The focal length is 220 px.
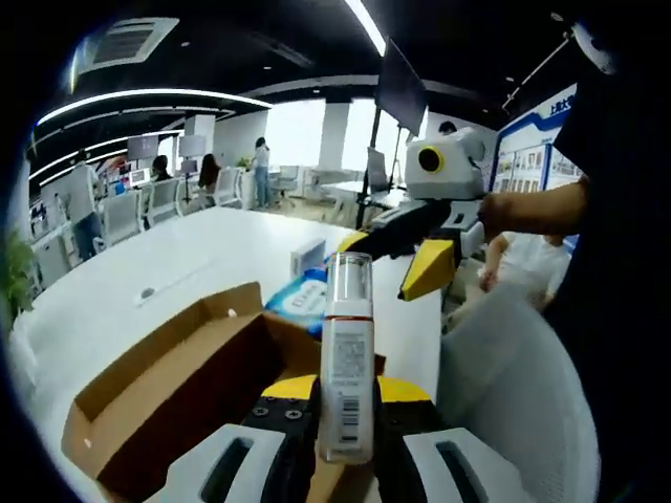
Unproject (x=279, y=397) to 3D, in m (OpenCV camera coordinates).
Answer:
(-0.029, 0.052, 0.081)

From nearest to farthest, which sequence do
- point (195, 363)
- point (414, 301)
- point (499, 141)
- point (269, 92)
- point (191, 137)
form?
point (195, 363), point (414, 301), point (191, 137), point (499, 141), point (269, 92)

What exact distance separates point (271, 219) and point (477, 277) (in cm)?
104.7

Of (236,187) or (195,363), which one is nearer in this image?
(195,363)

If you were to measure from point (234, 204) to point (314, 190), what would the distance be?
6.922 feet

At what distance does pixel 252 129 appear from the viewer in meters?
4.265

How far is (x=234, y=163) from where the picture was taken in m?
4.710

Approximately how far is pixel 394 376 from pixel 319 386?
229 mm

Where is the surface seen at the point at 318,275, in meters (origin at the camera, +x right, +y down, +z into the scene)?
(-0.059, 0.000, 0.448)

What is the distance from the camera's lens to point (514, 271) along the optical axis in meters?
0.876

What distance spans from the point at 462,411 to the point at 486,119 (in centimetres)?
469.0

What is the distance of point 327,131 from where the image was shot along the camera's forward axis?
13.288ft

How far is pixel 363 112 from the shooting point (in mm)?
3717

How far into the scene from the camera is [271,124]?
416.8cm

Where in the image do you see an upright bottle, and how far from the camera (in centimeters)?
(347,356), 10.3 centimeters

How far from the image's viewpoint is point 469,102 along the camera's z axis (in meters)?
2.608

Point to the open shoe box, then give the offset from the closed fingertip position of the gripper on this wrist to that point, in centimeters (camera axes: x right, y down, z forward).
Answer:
(178, 388), offset (-14.8, 5.1, 1.2)

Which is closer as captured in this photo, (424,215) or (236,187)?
(424,215)

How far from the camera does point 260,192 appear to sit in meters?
3.817
